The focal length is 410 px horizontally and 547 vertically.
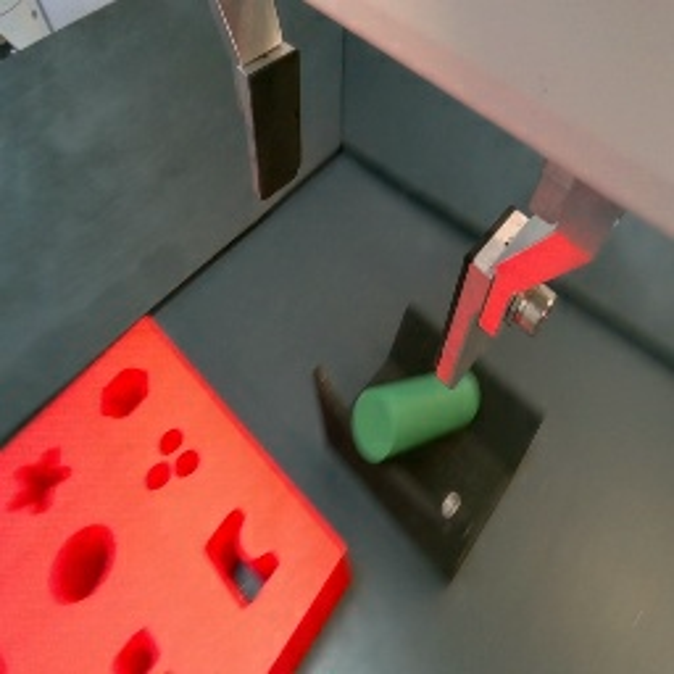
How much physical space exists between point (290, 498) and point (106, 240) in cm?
27.7

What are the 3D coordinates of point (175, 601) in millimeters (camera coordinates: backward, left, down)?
(-240, 90, 115)

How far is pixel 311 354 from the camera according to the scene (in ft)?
1.233

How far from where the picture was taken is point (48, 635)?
23.9 centimetres

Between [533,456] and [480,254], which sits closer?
[480,254]

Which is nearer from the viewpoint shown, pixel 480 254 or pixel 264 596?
pixel 480 254

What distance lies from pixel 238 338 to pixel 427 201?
0.230m

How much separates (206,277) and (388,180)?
8.74 inches

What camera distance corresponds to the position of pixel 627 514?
281mm

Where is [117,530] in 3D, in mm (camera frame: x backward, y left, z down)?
(-264, 137, 92)

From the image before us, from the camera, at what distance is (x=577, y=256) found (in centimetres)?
8.7

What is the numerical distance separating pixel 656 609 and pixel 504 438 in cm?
11.3

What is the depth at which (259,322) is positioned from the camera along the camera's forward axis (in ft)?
1.315

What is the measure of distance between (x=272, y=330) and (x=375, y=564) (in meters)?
0.186

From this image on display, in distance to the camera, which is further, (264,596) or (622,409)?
(622,409)

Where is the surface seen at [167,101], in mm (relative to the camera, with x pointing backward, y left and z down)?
(-419, 166, -184)

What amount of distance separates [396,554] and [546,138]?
0.262 metres

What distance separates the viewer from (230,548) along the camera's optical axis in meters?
0.277

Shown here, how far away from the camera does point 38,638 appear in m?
0.238

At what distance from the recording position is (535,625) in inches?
10.11

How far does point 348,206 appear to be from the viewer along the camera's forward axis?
46.7 centimetres

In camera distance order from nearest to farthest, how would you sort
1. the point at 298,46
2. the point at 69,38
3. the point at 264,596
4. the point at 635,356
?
the point at 264,596, the point at 635,356, the point at 69,38, the point at 298,46

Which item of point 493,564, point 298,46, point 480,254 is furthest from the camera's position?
point 298,46
